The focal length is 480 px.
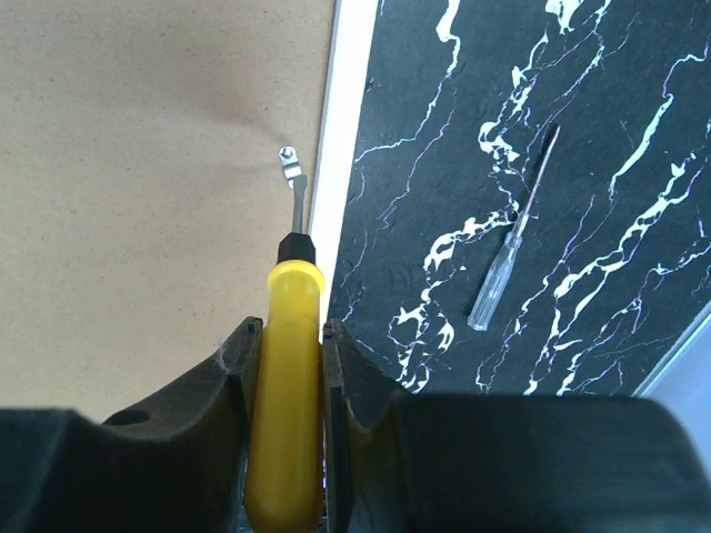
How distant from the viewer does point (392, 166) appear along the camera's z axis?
25.6 cm

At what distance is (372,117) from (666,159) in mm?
188

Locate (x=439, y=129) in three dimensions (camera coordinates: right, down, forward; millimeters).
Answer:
(42, -70, 251)

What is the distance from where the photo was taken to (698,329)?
420 mm

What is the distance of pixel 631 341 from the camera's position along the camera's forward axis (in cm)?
40.4

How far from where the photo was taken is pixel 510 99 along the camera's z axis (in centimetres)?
25.2

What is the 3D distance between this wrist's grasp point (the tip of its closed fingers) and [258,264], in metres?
0.116

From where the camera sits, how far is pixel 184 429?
6.3 cm

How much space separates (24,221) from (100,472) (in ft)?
0.705

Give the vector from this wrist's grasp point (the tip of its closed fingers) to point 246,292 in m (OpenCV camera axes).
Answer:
(-0.042, -0.005, 0.118)

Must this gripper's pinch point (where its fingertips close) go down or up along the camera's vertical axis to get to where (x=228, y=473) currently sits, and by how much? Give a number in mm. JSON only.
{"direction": "down", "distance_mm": 20}

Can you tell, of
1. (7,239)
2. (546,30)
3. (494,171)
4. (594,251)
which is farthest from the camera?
(594,251)

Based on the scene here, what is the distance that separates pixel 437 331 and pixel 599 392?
19.8 cm

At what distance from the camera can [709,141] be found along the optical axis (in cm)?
30.2

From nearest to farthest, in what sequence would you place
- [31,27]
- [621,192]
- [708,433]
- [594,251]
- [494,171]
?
[31,27] < [494,171] < [621,192] < [594,251] < [708,433]

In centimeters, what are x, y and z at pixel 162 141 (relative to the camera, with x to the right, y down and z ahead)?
(-8.5, -5.5, 20.6)

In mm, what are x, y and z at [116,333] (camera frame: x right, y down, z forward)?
(-134, 38, 258)

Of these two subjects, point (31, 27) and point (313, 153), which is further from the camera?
point (313, 153)

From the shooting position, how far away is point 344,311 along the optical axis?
1.008ft

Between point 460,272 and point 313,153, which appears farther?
point 460,272

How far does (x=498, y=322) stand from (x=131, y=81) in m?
0.275

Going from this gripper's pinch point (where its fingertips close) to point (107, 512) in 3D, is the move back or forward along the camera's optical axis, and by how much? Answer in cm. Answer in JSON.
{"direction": "back", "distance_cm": 10.4}

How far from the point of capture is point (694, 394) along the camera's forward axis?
471mm

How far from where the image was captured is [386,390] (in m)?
0.089

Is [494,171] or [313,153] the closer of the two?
[313,153]

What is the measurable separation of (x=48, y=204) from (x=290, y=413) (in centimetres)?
17.1

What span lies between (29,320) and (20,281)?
0.084ft
